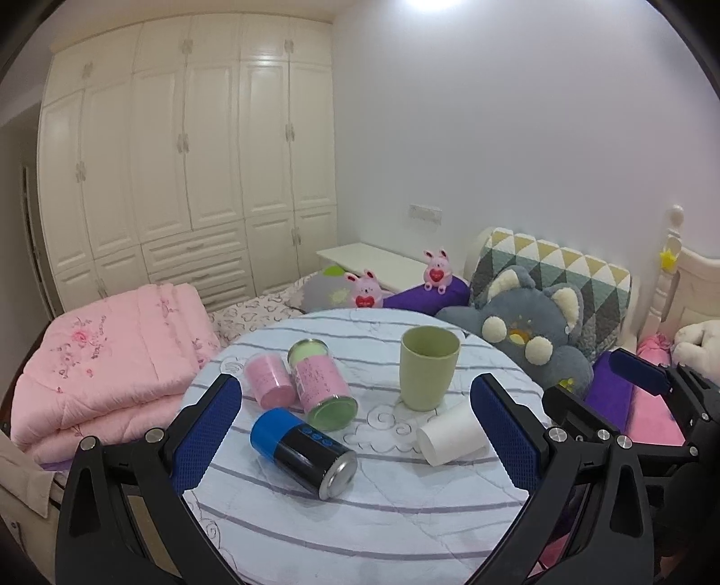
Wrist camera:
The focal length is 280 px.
Grasp planning: width of the green cup at (429, 367), in cm? Number only. 7
Report the depth value at the small pink cup at (269, 385). Give it in cm. Number only. 34
The green cup at (429, 367) — depth, in cm? Number only. 31
Work out how far the green cup at (429, 367) is from the small pink cup at (269, 385). Give it in cm. Number only. 20
